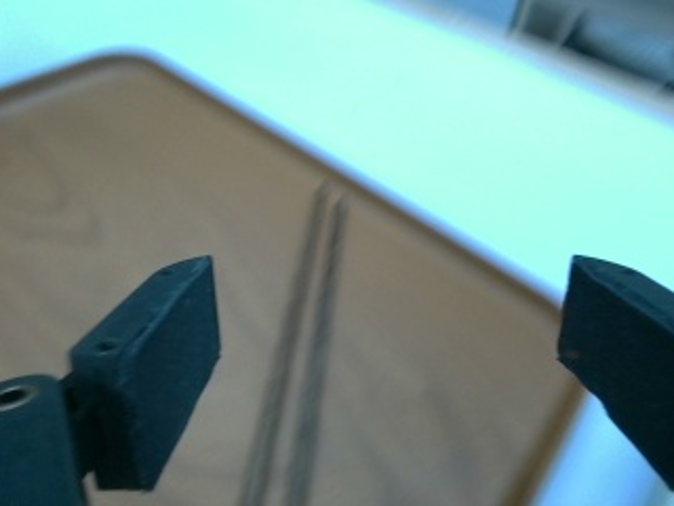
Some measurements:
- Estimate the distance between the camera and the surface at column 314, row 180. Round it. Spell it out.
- Twenty-eight centimetres.
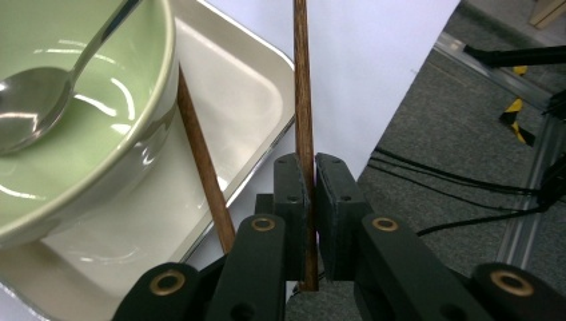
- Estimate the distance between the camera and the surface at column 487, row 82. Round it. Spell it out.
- Ninety-eight centimetres.
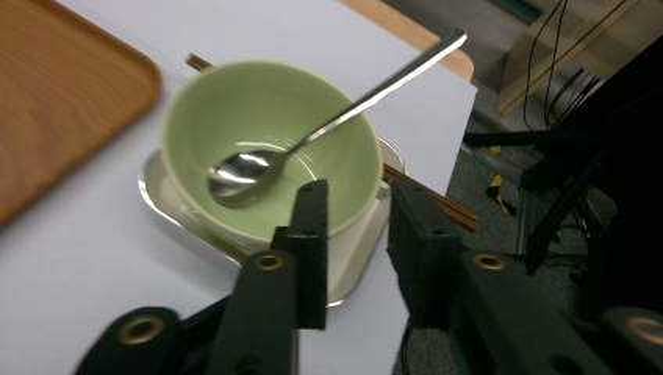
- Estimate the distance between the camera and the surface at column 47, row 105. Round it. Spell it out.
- Twenty-two centimetres.
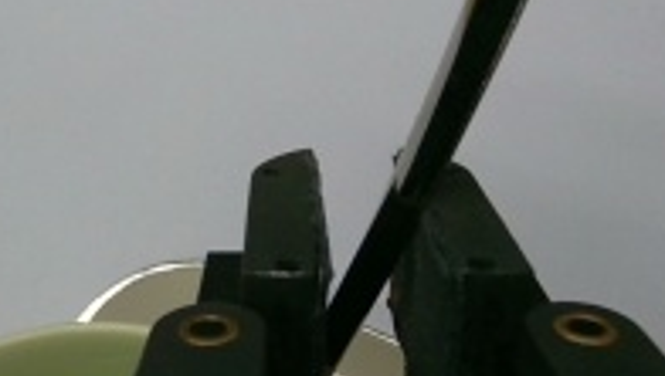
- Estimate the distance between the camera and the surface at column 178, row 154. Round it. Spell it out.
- Twenty-four centimetres.
